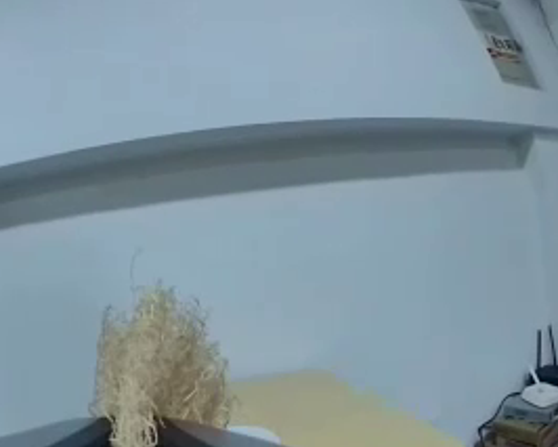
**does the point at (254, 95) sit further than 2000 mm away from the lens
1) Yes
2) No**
2

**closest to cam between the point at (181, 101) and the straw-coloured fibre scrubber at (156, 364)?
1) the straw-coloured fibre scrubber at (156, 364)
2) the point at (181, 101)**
1

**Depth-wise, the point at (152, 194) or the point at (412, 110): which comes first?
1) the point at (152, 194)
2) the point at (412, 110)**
1

